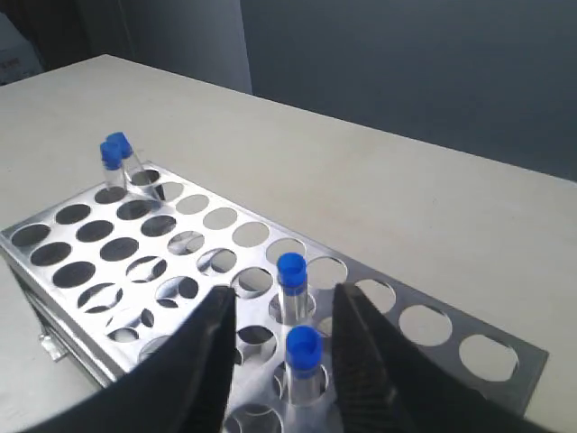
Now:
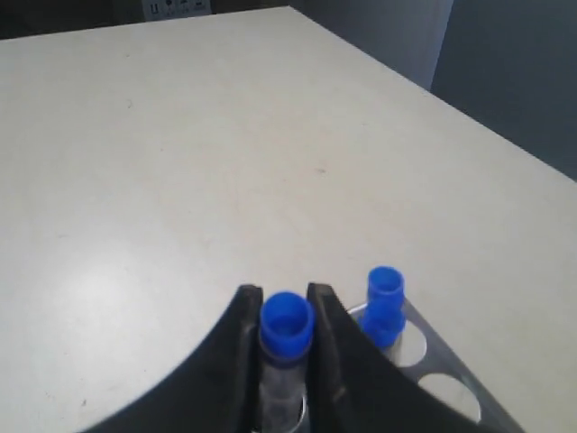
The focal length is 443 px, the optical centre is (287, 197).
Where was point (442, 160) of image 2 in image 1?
[229, 120]
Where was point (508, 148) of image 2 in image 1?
[275, 102]
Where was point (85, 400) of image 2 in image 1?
out of view
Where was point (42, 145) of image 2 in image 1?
out of view
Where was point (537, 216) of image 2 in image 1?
[290, 133]
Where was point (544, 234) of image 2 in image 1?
[294, 141]
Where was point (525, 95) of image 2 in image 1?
[315, 76]
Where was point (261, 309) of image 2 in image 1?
on the gripper
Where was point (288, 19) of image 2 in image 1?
[108, 62]
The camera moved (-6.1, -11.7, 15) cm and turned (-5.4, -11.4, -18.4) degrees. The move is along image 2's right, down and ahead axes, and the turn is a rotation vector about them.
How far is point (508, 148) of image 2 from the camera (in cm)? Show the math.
Same point in image 1: (275, 102)
Lens distortion: small
With the camera's turn undone = (275, 102) rotated by (5.4, 11.4, 18.4) degrees = (403, 71)
Shift in x = 403 - 508 = -105 px
Pixels from centre = 403 - 287 = 116 px
Depth = (focal length * move right - pixels from centre * move ahead) / shift = (443 * (-6.1) - 116 * 15) / (-105) = (-2702.3 - 1740) / (-105) = -4442.3 / (-105) = 42.3 cm
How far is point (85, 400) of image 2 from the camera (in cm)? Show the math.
Same point in image 1: out of view, so can't triangulate
Depth by eye ≈ 22.4 cm
